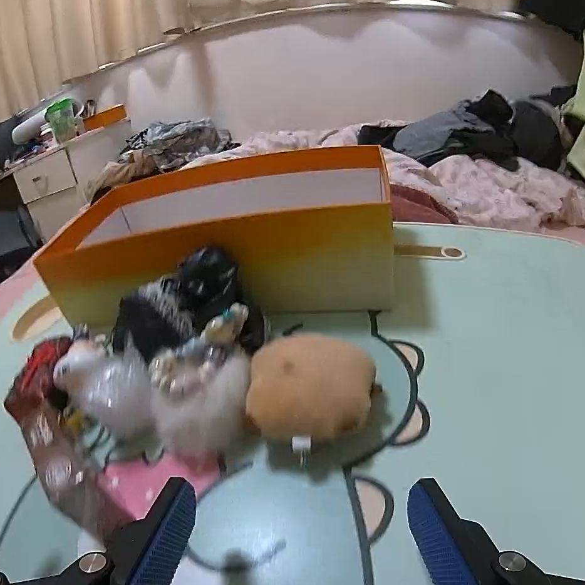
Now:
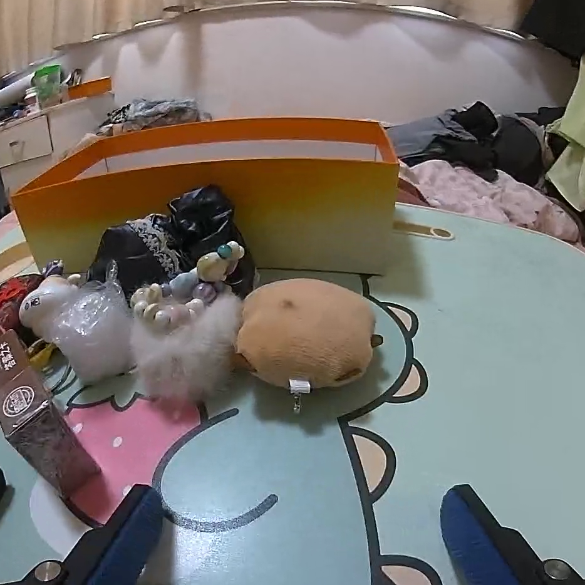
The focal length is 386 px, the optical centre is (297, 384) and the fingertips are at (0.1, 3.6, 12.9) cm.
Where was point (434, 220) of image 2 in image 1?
[445, 239]
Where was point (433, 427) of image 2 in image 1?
[432, 469]
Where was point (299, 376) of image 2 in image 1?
[300, 434]
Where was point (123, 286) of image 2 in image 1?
[142, 352]
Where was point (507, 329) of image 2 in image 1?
[516, 355]
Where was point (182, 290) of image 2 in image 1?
[194, 355]
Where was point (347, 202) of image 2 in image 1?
[346, 247]
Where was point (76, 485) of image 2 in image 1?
[115, 533]
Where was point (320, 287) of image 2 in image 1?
[319, 345]
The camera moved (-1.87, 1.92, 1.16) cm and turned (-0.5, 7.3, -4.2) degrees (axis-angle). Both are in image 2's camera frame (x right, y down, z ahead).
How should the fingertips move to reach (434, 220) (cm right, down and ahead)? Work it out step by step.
Same point in image 1: (445, 239)
Lens distortion: significant, but it mostly cancels in the depth
Corrected for the turn = (445, 239) rotated by (0.5, -7.3, 4.2) degrees = (401, 250)
Shift in x = 401 - 434 = -33 px
Pixels from centre = 401 - 297 = 104 px
Depth = (focal length × move right - pixels from centre × move ahead) / shift = (386 × (-1.87) - 104 × 1.16) / (-33) = (-721.82 - 120.64) / (-33) = -842.46 / (-33) = 25.5 cm
Right of the camera ≈ 10.1 cm
Down from the camera ≈ -12.2 cm
From the fingertips = (right, down, depth) - fingertips = (10.1, -12.2, 25.5) - (0.1, 3.6, 12.9) = (10.0, -15.8, 12.6) cm
Between the fingers? no
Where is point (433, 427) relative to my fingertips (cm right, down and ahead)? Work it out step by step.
Same point in image 1: (432, 469)
Lens distortion: small
Corrected for the turn = (432, 469) rotated by (0.5, -7.3, 4.2) degrees = (373, 470)
Shift in x = 373 - 433 = -60 px
Pixels from centre = 373 - 297 = 76 px
Depth = (focal length × move right - pixels from centre × move ahead) / shift = (386 × (-1.87) - 76 × 1.16) / (-60) = (-721.82 - 88.16) / (-60) = -809.98 / (-60) = 13.5 cm
Right of the camera ≈ 5.0 cm
Down from the camera ≈ 1.6 cm
From the fingertips = (right, down, depth) - fingertips = (5.0, 1.6, 13.5) - (0.1, 3.6, 12.9) = (4.9, -2.0, 0.6) cm
Between the fingers? no
